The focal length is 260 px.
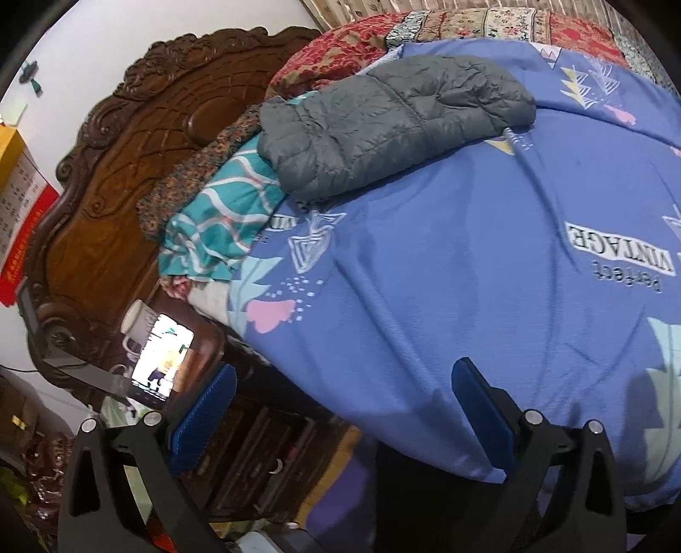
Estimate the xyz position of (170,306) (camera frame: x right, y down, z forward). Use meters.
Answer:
(-0.423, 0.043, 0.550)

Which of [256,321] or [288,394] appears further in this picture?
[288,394]

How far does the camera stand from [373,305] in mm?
251

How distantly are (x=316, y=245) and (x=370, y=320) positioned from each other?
156mm

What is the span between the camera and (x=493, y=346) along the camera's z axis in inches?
7.19

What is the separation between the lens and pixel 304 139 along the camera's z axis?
14.31 inches

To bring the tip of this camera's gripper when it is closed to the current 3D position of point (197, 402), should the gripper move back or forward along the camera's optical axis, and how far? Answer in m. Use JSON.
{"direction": "back", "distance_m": 0.053}

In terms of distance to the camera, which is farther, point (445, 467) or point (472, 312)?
point (472, 312)

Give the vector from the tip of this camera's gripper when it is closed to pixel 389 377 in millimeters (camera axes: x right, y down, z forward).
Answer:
(43, 43, 88)

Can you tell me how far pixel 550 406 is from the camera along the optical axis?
131mm

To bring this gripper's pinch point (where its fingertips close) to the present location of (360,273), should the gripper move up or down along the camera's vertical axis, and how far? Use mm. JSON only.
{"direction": "up", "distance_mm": 51}

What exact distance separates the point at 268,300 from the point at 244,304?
0.048 meters

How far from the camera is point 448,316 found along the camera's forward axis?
8.69 inches

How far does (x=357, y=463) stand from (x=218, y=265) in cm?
66.1

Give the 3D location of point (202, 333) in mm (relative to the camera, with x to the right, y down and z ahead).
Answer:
(-255, 82, 430)

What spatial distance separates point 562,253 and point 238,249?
475mm

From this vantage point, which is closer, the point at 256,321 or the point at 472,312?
the point at 472,312

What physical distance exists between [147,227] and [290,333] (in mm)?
525

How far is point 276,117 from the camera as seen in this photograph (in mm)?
399

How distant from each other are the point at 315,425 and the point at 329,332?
480 mm

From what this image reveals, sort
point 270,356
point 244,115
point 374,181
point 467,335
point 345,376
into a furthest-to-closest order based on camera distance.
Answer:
point 244,115 → point 374,181 → point 270,356 → point 345,376 → point 467,335

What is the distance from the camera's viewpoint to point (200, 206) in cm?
41.0

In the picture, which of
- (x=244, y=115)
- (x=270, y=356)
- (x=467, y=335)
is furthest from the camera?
(x=244, y=115)

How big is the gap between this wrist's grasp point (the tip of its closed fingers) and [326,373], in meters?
0.130

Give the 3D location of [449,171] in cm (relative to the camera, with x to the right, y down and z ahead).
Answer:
(16.0, -17.2, 33.4)

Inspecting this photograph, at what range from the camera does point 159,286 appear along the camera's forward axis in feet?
2.144

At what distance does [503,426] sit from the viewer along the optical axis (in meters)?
0.064
